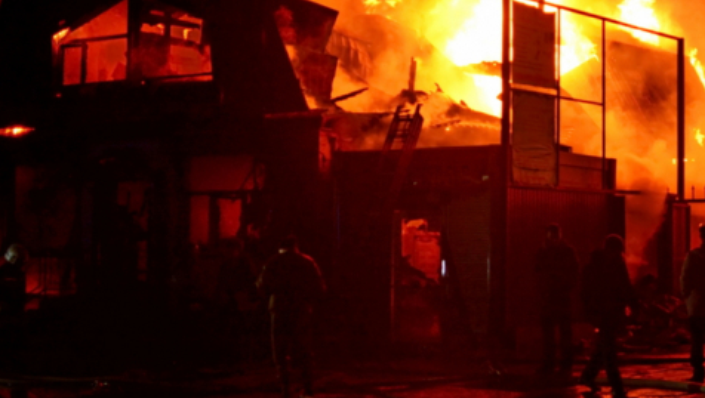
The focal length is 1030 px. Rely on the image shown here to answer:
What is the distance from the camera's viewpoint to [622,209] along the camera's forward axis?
18.5 metres

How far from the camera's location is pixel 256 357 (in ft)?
50.1

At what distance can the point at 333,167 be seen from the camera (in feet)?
56.4

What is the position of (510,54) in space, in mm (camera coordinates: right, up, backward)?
(2475, 2278, -16140)

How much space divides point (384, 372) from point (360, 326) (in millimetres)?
2695

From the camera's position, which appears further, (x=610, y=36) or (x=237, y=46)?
(x=610, y=36)

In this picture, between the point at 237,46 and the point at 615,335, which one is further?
the point at 237,46

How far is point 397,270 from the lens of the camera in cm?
1667

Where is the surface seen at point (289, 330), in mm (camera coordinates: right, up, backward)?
(-660, -1384, -10885)

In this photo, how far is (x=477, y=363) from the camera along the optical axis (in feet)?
48.4

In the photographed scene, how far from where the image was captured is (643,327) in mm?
18104

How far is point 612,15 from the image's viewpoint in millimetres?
32090

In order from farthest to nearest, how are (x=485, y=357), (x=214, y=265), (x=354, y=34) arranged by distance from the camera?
(x=354, y=34), (x=214, y=265), (x=485, y=357)

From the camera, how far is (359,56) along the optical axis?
2159 centimetres

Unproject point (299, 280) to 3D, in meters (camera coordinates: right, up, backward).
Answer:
(-0.55, -0.85, -10.86)

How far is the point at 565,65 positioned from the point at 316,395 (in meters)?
18.8

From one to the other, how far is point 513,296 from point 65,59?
9.72 metres

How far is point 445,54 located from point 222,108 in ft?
25.8

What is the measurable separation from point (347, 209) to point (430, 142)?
11.2ft

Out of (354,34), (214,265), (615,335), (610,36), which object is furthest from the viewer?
(610,36)

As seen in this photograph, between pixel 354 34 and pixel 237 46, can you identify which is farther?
pixel 354 34

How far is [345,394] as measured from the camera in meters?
11.5

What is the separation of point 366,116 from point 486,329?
509cm
